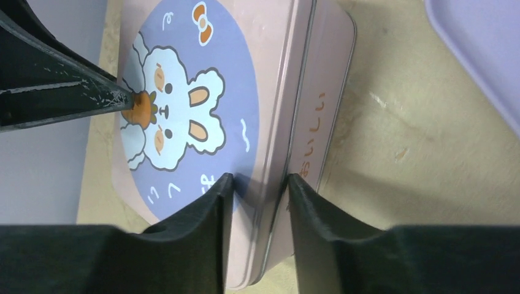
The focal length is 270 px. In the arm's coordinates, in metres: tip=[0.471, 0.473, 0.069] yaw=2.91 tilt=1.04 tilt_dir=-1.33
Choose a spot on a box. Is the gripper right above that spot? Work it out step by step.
Box: at (233, 64)
Going straight down, the gripper lands at: (262, 178)
Error right in the picture: about -0.006 m
Error up in the picture: about 0.062 m
Picture right, in the arm's axes = (cos(yaw), sin(yaw)) = (cos(2.91), sin(2.91)) = (-0.973, 0.230)
Picture up, in the arm's axes = (-sin(yaw), cos(yaw)) = (-0.230, -0.973)
Move = error right * picture right + error up * picture up = -0.006 * (-0.973, 0.230) + 0.062 * (-0.230, -0.973) = (-0.008, -0.062) m
Goal = tip + move = (0.471, 0.473) + (-0.008, -0.062) = (0.463, 0.411) m
Length of the move = sqrt((-0.008)^2 + (-0.062)^2) = 0.063 m
Lined up (within 0.02 m)? 0.063 >= 0.02, so no
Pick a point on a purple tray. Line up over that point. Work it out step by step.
Purple tray: at (475, 26)
Going straight down, the gripper lands at: (262, 178)
Error right in the picture: about 0.095 m
Error up in the picture: about 0.076 m
Picture right, in the arm's axes = (cos(yaw), sin(yaw)) = (cos(2.91), sin(2.91)) = (-0.973, 0.230)
Picture up, in the arm's axes = (-sin(yaw), cos(yaw)) = (-0.230, -0.973)
Move = error right * picture right + error up * picture up = 0.095 * (-0.973, 0.230) + 0.076 * (-0.230, -0.973) = (-0.110, -0.052) m
Goal = tip + move = (0.471, 0.473) + (-0.110, -0.052) = (0.361, 0.421) m
Length of the move = sqrt((-0.110)^2 + (-0.052)^2) = 0.122 m
Lined up to begin with (within 0.02 m)? 0.122 >= 0.02, so no
